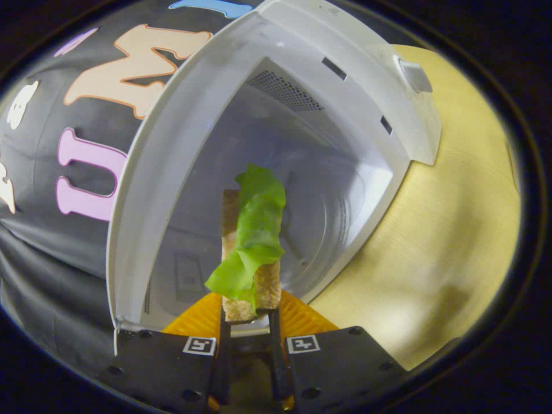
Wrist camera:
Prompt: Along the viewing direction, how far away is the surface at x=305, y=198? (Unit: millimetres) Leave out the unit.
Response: 260

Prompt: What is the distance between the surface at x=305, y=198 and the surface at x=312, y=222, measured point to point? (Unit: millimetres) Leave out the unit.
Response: 43

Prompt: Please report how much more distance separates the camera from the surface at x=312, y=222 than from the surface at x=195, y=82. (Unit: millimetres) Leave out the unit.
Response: 178

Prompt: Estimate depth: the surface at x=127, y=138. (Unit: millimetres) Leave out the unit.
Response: 294

